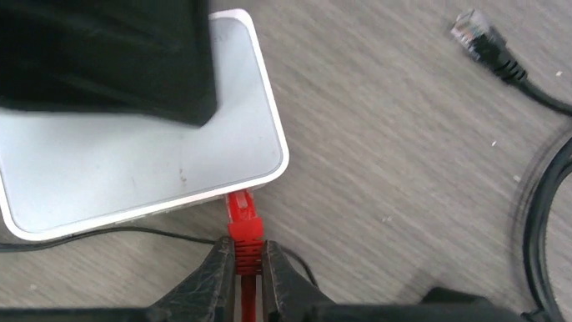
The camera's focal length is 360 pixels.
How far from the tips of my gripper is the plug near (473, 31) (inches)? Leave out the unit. 6
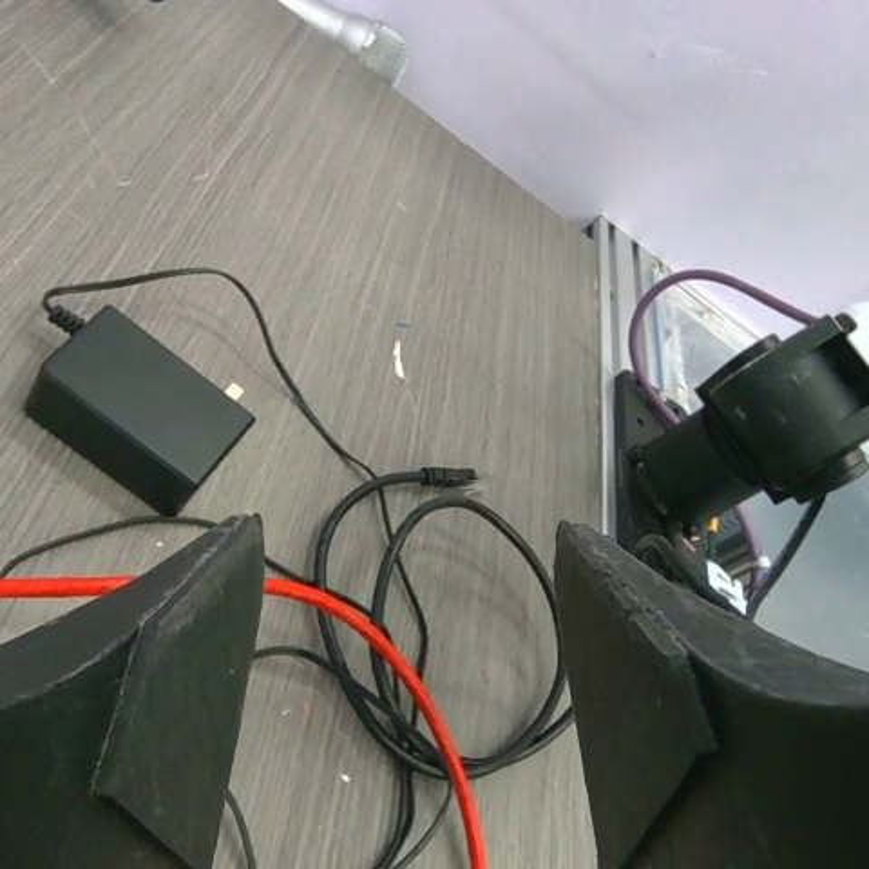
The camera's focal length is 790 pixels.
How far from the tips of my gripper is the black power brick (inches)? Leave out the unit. 7
